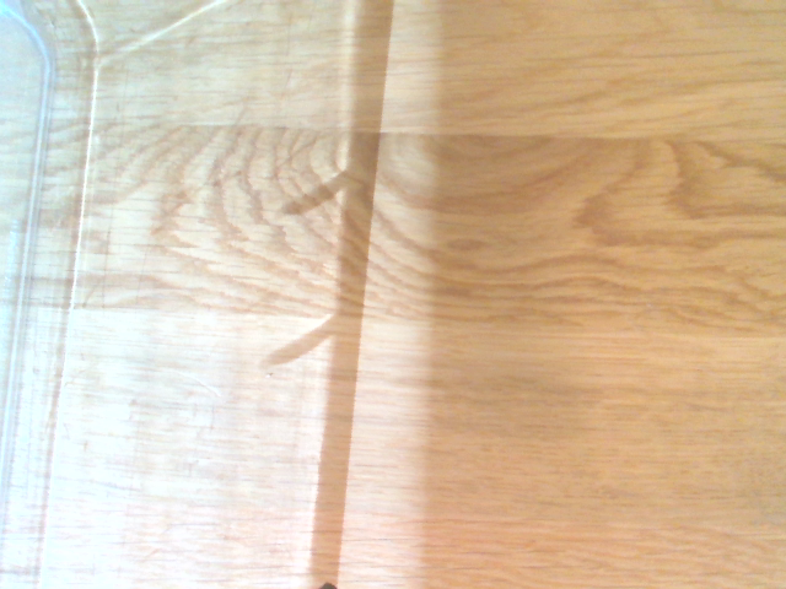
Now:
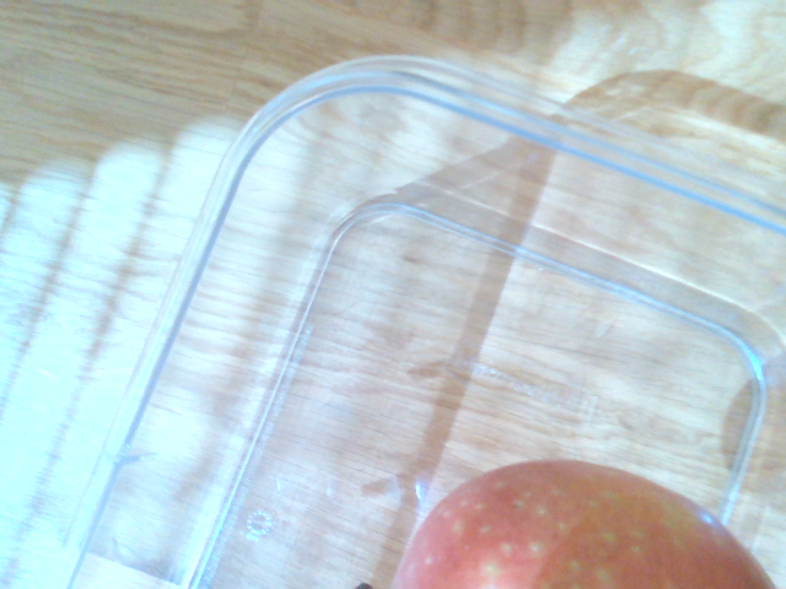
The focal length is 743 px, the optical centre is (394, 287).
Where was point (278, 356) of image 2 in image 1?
out of view
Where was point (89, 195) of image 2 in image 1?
out of view
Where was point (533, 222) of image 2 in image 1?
out of view
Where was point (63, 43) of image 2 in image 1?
out of view
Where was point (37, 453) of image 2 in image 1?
out of view
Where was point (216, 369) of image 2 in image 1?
out of view
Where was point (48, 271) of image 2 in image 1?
out of view
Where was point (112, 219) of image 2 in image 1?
out of view
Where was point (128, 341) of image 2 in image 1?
out of view
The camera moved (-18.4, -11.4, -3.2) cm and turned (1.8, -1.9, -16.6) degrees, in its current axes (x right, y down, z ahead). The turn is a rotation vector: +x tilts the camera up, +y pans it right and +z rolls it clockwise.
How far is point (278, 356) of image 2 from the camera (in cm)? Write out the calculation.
In image 1: out of view, so can't triangulate
Depth ≈ 24.7 cm
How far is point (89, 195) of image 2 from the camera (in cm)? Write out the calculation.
In image 1: out of view, so can't triangulate
Depth ≈ 25.3 cm
